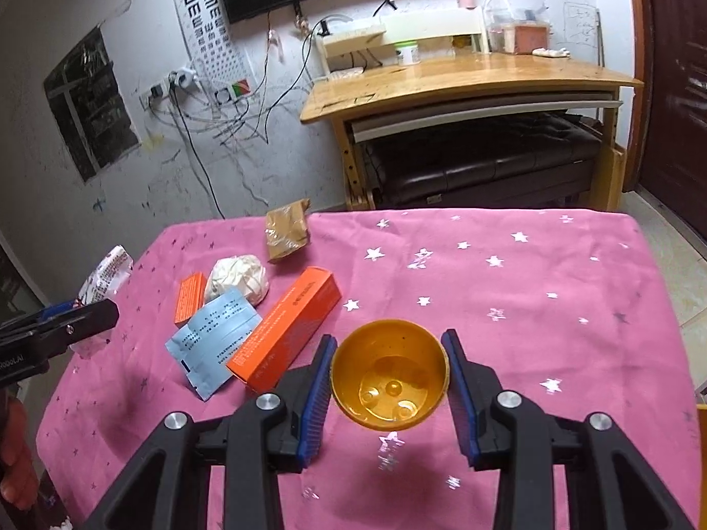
### What distance is the brown plastic-wrapped package from the camera at?
[A] 26 cm
[B] 14 cm
[A]

### distance from camera to the yellow cup near (389, 368)?
[A] 11 cm
[B] 6 cm
[C] 3 cm
[D] 2 cm
[A]

### What distance separates the light blue printed packet from the camera?
[A] 19 cm
[B] 13 cm
[A]

### Determine whether the longer orange box near (284, 331) is narrower than 5 cm.
[A] Yes
[B] No
[A]

